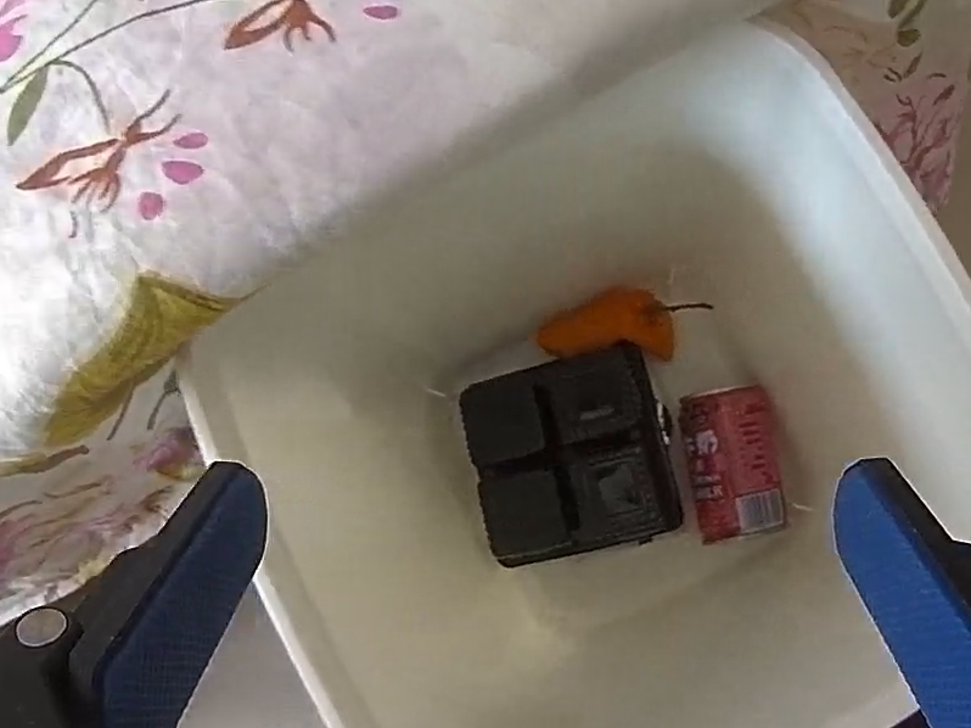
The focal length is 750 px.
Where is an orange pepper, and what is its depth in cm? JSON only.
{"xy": [610, 320], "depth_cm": 43.8}
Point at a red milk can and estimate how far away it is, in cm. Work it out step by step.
Pixel: (731, 463)
Endpoints: (686, 470), (781, 456)
Size in the image = √((781 − 686)² + (470 − 456)²) = 96 px
Physical size ≈ 5.4 cm
Depth = focal length × physical size / size in the image = 750 × 5.4 / 96 = 42.2 cm
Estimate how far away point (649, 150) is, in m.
0.307
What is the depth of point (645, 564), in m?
0.403
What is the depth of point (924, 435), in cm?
24.3
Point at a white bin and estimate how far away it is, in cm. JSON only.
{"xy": [936, 245], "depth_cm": 20.1}
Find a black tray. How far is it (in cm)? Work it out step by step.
Pixel: (573, 455)
Endpoints: (476, 478), (666, 434)
Size in the image = √((666 − 476)² + (478 − 434)²) = 195 px
Physical size ≈ 11.0 cm
Depth = focal length × physical size / size in the image = 750 × 11.0 / 195 = 42.3 cm
